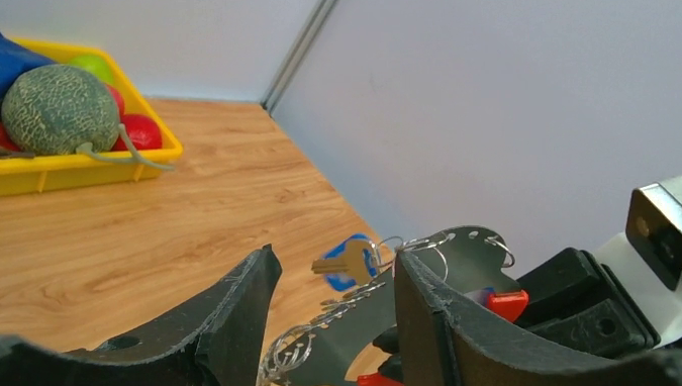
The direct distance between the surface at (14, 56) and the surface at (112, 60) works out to 20.2 cm.
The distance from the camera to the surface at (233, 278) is 11.2 cm.
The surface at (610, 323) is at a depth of 20.5 cm.
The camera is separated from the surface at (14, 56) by 50.7 cm.
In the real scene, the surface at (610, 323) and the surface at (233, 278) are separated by 18.5 cm, point to point.
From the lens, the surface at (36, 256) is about 45.5 cm away.
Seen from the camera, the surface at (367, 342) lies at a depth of 22.2 cm.
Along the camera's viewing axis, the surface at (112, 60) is 70.1 cm out.
